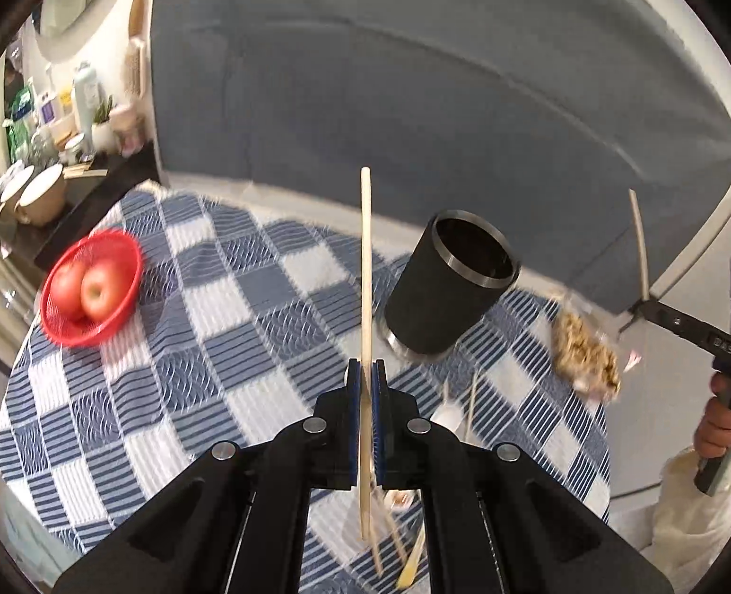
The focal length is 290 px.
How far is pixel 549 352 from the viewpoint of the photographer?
0.425 meters

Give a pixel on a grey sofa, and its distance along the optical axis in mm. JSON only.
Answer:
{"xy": [412, 108], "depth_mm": 341}

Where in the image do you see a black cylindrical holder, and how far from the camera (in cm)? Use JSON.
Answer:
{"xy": [447, 292], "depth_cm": 26.8}

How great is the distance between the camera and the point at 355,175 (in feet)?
1.470

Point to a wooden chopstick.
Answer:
[367,283]

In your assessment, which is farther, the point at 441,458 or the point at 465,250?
the point at 465,250

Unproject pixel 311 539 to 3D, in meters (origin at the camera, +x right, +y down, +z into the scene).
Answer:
(-0.052, 0.239, 0.209)

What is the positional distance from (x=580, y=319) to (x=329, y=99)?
0.575 meters

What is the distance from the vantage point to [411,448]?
0.075 metres

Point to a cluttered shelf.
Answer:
(47,131)

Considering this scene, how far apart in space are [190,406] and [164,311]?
0.424ft

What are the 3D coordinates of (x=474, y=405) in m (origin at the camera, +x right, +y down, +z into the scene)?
(0.141, 0.140, 0.341)

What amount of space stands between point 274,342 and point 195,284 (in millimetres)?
140

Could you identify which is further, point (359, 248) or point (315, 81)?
point (359, 248)

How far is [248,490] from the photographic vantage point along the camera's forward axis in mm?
63

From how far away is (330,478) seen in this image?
2.60 inches

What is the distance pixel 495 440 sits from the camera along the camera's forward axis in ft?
1.040

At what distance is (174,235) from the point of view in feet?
1.227

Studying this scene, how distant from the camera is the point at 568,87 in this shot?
250 mm

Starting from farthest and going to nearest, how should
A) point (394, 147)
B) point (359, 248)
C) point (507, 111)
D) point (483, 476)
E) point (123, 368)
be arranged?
point (359, 248)
point (394, 147)
point (507, 111)
point (123, 368)
point (483, 476)

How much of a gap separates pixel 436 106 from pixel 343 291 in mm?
294
